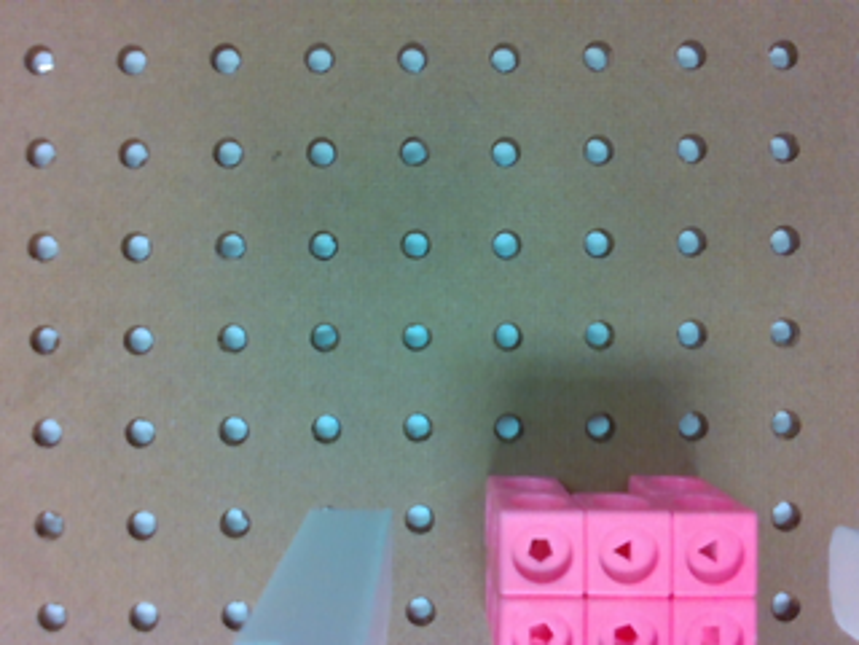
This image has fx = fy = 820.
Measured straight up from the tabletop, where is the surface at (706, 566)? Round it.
0.04 m
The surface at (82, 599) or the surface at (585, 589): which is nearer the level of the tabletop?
the surface at (82, 599)
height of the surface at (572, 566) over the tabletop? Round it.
0.04 m
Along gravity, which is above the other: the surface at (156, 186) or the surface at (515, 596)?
the surface at (515, 596)
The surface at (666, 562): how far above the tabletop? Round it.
0.04 m
